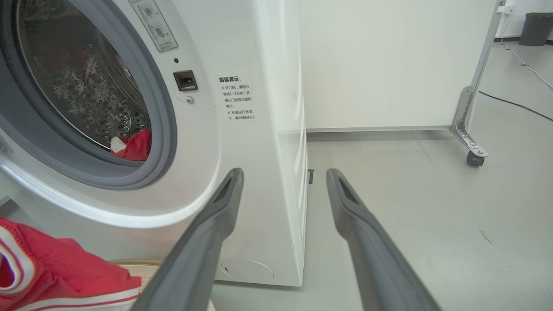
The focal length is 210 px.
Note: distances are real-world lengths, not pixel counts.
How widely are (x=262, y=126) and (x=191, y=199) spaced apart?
0.191 m

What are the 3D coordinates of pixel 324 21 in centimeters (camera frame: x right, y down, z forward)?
(14.8, -45.8, 64.8)

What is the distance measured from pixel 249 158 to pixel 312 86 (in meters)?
0.621

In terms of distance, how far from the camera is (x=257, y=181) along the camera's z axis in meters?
0.282

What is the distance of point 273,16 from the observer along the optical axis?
0.216 metres

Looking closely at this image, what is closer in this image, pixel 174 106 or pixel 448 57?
pixel 174 106

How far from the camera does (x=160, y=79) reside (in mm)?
231

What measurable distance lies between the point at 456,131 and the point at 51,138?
1.159 meters

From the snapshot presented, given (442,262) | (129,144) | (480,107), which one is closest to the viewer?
(129,144)

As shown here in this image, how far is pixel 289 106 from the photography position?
314mm

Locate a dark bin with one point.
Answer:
(536, 27)

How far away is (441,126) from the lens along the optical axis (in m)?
0.806

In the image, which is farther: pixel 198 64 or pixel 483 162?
pixel 483 162

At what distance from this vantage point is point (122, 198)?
0.369 meters

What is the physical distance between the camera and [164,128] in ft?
0.868

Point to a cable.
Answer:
(513, 103)

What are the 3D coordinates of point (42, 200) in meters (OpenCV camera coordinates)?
(-0.436, 0.056, 0.379)

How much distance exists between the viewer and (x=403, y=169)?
76.0 centimetres

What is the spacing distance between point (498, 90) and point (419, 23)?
1.035 metres
